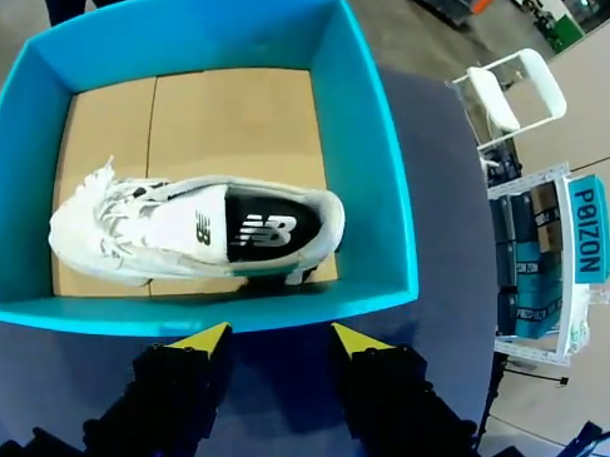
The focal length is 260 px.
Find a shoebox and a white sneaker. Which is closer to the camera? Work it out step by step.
Shoebox: at (241, 80), depth ≈ 30.2 cm
White sneaker: at (132, 231), depth ≈ 17.2 cm
Compare the depths: 17.2 < 30.2
Closer to the camera: white sneaker
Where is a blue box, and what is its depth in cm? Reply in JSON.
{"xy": [229, 26], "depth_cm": 22.6}
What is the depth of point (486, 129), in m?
1.482
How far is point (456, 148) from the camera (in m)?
0.360
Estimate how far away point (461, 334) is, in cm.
31.7
